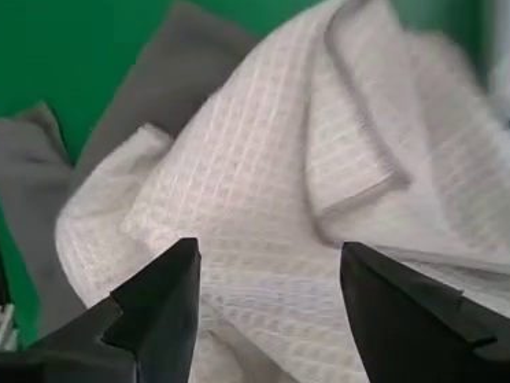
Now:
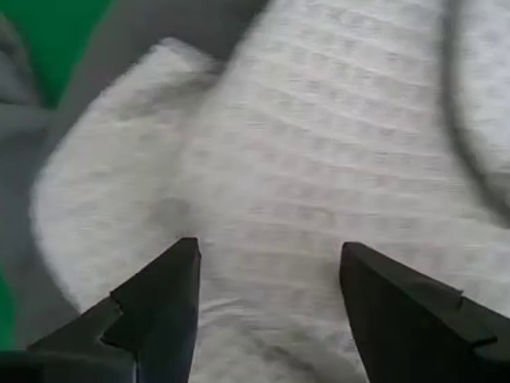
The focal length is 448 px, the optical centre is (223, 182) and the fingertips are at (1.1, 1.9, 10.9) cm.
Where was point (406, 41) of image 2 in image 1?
[279, 133]
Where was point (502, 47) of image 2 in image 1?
[332, 139]
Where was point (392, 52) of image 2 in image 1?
[271, 140]
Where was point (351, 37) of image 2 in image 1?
[246, 130]
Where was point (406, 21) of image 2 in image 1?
[279, 121]
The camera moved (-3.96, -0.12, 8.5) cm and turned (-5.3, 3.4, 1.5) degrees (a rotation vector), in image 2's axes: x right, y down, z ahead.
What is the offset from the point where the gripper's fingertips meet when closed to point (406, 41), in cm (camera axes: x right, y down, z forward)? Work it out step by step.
Same point in image 1: (279, 133)
Lens distortion: small
Corrected for the turn = (279, 133) rotated by (5.3, -3.4, -1.5) degrees = (251, 90)
Shift in x = 251 − 406 = -155 px
Pixels from centre = 251 − 223 = 28 px
Depth = (focal length × move right − pixels from centre × move ahead) ÷ shift = (448 × (-3.96) − 28 × 8.5) ÷ (-155) = (-1774.08 − 238) ÷ (-155) = -2012.08 ÷ (-155) = 13.0 cm
Right of the camera = (x − centre x) × depth ÷ focal length = (406 − 223) × 13.0 ÷ 448 = 5.3 cm
Down from the camera = (y − centre y) × depth ÷ focal length = (41 − 182) × 13.0 ÷ 448 = -4.1 cm
From the fingertips = (right, down, depth) − fingertips = (5.3, -4.1, 13.0) − (1.1, 1.9, 10.9) = (4.2, -6.0, 2.1) cm
Between the fingers? no
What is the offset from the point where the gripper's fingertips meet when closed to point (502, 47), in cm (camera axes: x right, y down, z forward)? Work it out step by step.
Same point in image 1: (332, 139)
Lens distortion: small
Corrected for the turn = (332, 139) rotated by (5.3, -3.4, -1.5) degrees = (304, 95)
Shift in x = 304 − 502 = -198 px
Pixels from centre = 304 − 223 = 81 px
Depth = (focal length × move right − pixels from centre × move ahead) ÷ shift = (448 × (-3.96) − 81 × 8.5) ÷ (-198) = (-1774.08 − 688.5) ÷ (-198) = -2462.58 ÷ (-198) = 12.4 cm
Right of the camera = (x − centre x) × depth ÷ focal length = (502 − 223) × 12.4 ÷ 448 = 7.7 cm
Down from the camera = (y − centre y) × depth ÷ focal length = (47 − 182) × 12.4 ÷ 448 = -3.7 cm
From the fingertips = (right, down, depth) − fingertips = (7.7, -3.7, 12.4) − (1.1, 1.9, 10.9) = (6.6, -5.6, 1.5) cm
Between the fingers? no
